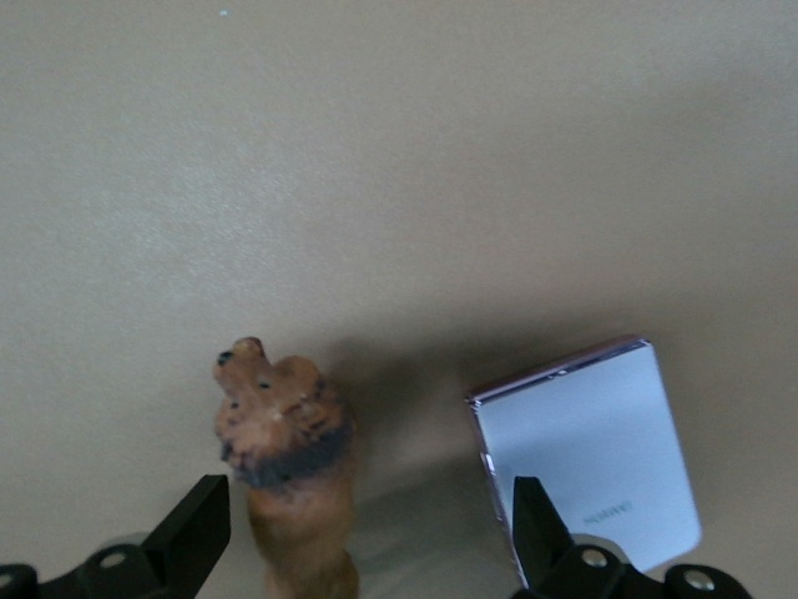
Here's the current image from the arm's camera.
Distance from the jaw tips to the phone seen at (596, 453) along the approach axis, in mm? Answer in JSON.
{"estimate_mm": 16}
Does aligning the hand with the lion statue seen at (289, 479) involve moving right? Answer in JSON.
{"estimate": false}
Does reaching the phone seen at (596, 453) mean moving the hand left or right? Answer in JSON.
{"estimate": "right"}
